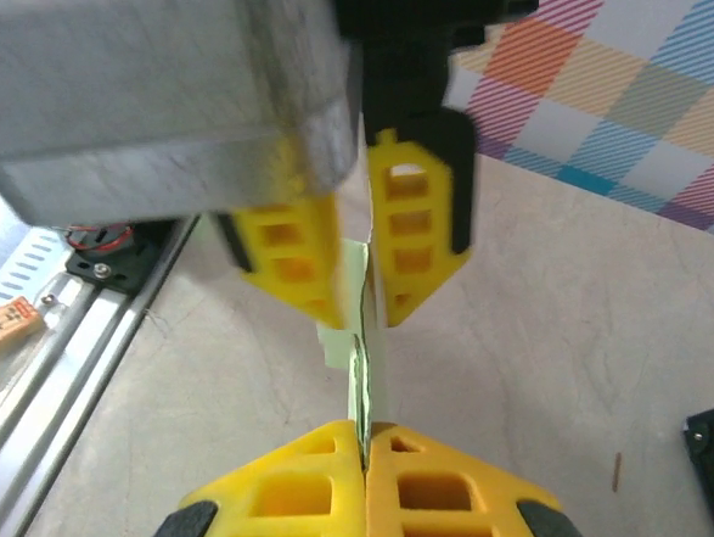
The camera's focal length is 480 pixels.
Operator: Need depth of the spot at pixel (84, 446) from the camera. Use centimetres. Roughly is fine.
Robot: 37 cm, roughly.
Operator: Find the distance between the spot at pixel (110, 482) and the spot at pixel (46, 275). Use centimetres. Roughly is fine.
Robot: Somewhere around 20 cm.
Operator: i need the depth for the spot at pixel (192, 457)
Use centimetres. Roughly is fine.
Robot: Around 38 cm.
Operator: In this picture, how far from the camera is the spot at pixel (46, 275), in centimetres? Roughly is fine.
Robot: 43 cm, roughly.
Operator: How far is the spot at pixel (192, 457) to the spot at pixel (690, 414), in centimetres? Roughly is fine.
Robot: ~51 cm
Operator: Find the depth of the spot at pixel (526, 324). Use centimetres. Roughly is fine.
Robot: Approximately 52 cm.
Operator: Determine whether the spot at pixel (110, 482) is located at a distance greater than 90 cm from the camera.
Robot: no
